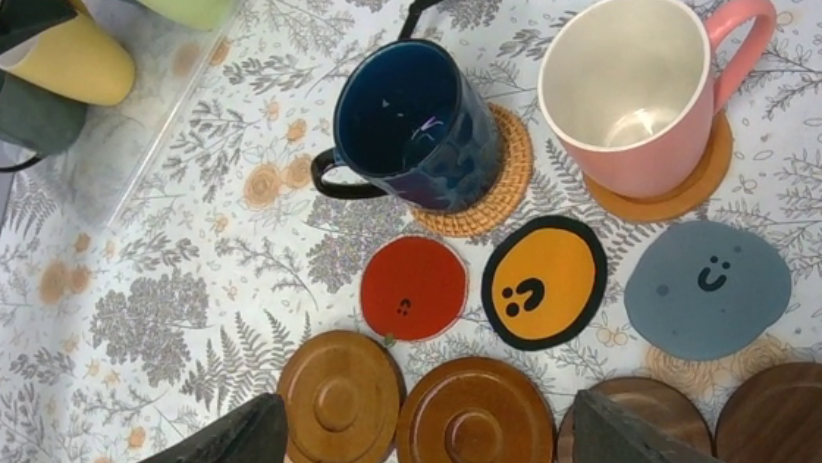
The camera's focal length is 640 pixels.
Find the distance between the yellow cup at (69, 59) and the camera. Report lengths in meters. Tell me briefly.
It's 0.580 m away.
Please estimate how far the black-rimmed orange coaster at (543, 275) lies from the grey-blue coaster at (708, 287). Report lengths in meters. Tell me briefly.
I get 0.100 m.
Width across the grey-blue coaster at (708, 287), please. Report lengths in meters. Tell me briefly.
I'd put it at 0.086 m.
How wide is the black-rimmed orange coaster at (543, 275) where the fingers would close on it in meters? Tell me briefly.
The black-rimmed orange coaster at (543, 275): about 0.089 m.
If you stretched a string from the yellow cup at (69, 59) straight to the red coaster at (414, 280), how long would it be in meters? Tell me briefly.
Just about 0.404 m.
